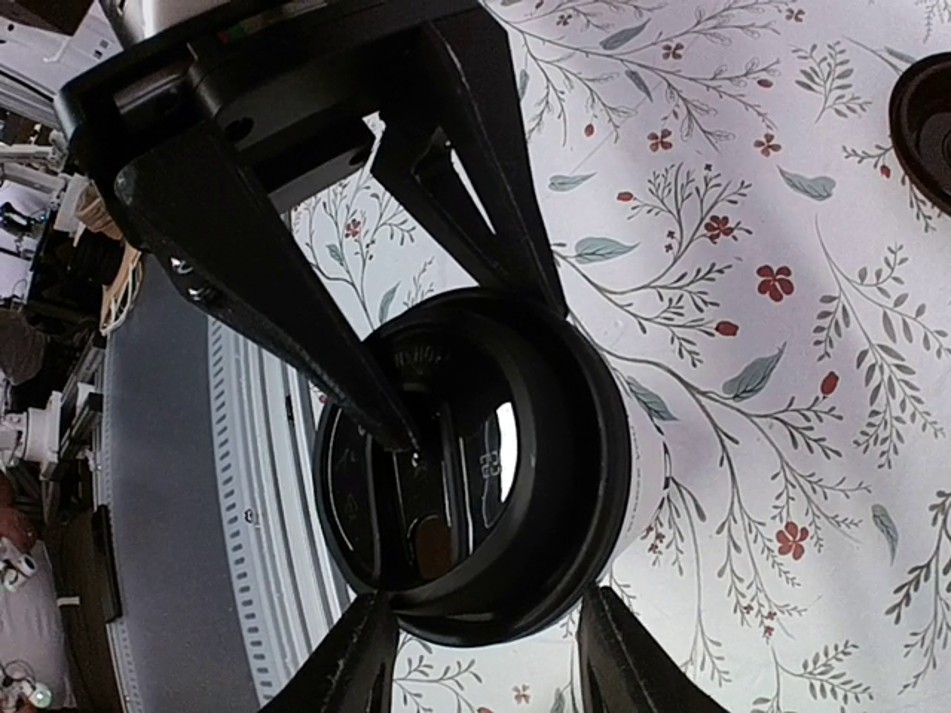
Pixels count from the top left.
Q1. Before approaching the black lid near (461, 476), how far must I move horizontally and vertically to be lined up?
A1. Left: 0 centimeters / up: 2 centimeters.

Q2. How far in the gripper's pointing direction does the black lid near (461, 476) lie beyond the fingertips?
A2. 2 centimeters.

